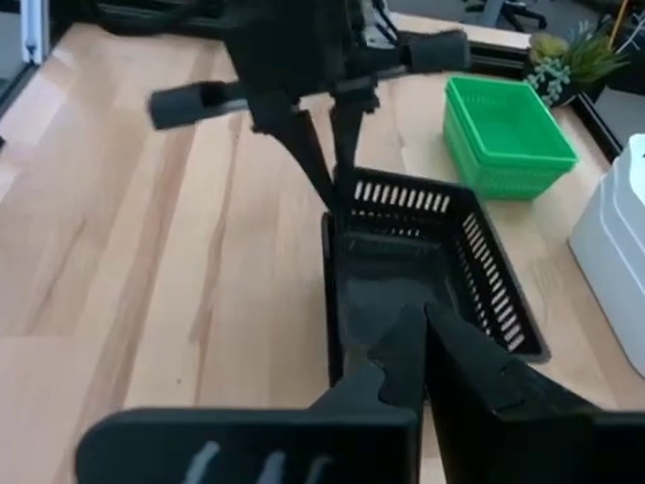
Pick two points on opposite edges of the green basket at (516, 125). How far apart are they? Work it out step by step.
Physical size ≈ 12.8 cm
Edges: (454, 162), (544, 105)
Size in pixels = √((544 − 454)² + (162 − 105)²) = 107 px
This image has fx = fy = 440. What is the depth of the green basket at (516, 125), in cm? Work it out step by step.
Depth = focal length × physical size / size in pixels = 440 × 12.8 / 107 = 52.6 cm
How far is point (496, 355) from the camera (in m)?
0.07
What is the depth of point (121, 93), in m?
0.49
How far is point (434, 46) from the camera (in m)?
0.23
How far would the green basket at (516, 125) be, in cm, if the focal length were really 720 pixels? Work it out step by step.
Depth = focal length × physical size / size in pixels = 720 × 12.8 / 107 = 86.1 cm
